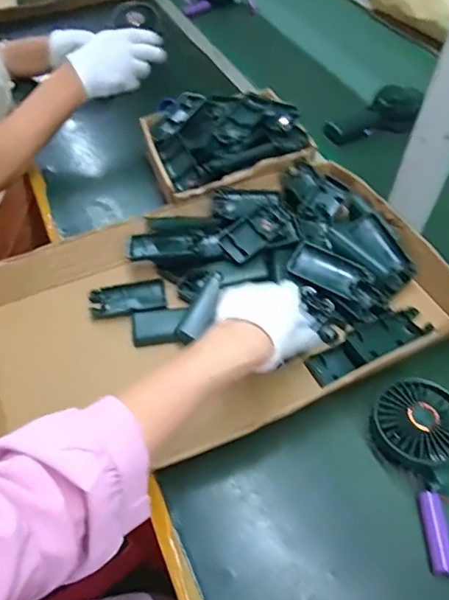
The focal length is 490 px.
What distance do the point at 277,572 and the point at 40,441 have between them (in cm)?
23.6

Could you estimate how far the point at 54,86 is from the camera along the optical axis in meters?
0.725

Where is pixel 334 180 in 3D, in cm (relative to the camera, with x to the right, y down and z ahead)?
(14.8, -15.9, 66.7)

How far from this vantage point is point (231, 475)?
0.470 metres

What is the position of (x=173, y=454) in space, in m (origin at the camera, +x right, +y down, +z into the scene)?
(-0.045, 0.137, 0.422)

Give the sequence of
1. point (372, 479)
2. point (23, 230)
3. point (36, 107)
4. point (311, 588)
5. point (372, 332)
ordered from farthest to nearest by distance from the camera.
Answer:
point (23, 230) > point (36, 107) > point (372, 332) > point (372, 479) > point (311, 588)

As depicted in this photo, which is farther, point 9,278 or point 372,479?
point 9,278

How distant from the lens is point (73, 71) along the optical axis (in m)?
0.729

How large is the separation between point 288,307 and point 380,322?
128 millimetres

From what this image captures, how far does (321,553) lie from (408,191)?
421mm

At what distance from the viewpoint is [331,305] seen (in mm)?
555

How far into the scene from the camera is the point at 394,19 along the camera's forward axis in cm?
116.0

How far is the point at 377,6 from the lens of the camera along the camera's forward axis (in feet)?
3.799

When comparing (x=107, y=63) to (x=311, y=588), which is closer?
(x=311, y=588)

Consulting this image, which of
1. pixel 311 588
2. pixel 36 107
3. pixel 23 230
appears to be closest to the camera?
pixel 311 588

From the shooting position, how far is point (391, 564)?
422 millimetres

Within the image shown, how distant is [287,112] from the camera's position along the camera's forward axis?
0.722 m

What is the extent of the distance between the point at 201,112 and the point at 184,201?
0.550ft

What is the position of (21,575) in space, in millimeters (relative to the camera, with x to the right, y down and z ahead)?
(-124, 169, 287)

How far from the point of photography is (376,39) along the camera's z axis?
1.544m

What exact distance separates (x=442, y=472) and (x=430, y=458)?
0.024 meters

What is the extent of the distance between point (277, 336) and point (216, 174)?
0.947 feet
